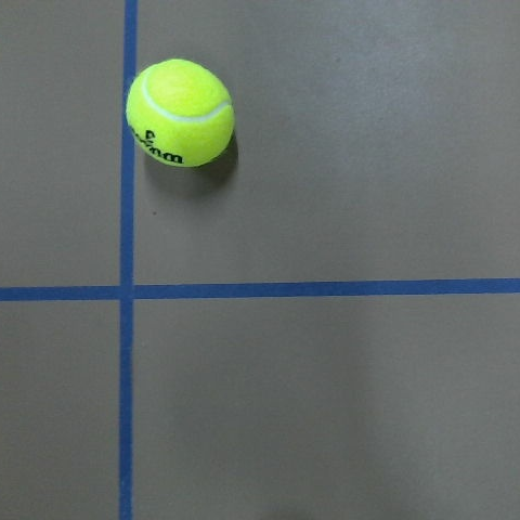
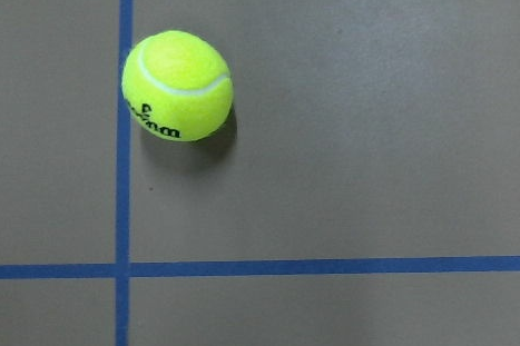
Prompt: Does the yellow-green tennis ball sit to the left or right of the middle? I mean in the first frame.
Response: left

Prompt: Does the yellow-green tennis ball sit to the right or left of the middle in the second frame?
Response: left

